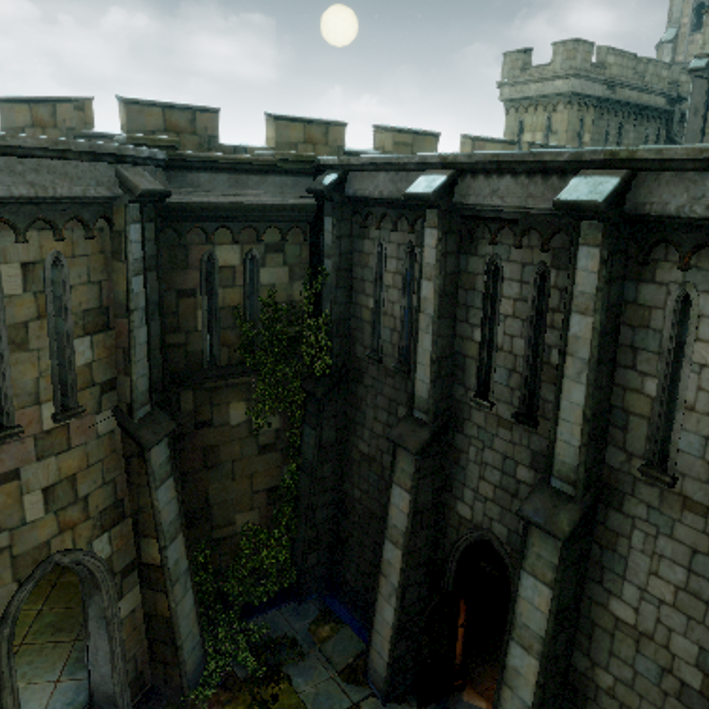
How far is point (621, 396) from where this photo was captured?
830cm

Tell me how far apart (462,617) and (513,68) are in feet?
77.1

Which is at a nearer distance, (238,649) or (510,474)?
(510,474)

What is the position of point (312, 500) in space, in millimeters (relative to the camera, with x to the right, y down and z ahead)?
(-965, 3343, 14257)

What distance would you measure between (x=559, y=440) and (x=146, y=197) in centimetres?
764

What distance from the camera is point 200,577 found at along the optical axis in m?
13.7

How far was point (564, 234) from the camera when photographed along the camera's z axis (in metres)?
8.69

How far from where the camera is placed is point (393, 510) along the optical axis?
1173 cm

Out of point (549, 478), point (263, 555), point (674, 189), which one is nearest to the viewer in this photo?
point (674, 189)

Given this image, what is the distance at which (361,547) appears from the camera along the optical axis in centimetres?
1405

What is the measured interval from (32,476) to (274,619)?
23.3 ft

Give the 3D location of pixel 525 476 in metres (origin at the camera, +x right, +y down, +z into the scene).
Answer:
(2.81, 1.97, 9.94)

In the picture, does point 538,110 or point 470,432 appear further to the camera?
point 538,110

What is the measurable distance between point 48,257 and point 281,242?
17.7 feet

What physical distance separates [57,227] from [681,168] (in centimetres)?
853

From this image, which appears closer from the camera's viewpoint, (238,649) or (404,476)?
(404,476)

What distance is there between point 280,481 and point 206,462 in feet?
6.43

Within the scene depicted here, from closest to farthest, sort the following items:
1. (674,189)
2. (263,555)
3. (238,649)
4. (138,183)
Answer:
(674,189) < (138,183) < (238,649) < (263,555)

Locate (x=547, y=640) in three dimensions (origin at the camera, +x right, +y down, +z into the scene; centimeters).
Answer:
(278, 406, 882)

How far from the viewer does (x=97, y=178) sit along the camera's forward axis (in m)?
9.32

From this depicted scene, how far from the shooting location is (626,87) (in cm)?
2572

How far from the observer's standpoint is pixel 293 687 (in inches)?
492

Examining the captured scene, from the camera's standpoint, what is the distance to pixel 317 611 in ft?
48.0
